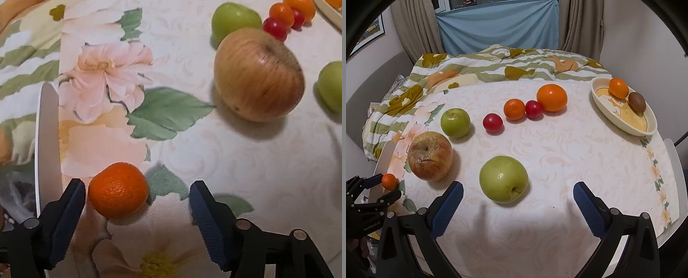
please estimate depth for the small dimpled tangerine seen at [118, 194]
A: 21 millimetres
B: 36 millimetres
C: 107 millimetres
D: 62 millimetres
C
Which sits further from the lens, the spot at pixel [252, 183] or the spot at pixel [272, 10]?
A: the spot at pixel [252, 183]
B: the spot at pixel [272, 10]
B
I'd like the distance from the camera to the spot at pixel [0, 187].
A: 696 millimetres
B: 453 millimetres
B
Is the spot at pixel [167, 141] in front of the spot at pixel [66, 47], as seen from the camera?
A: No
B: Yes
B
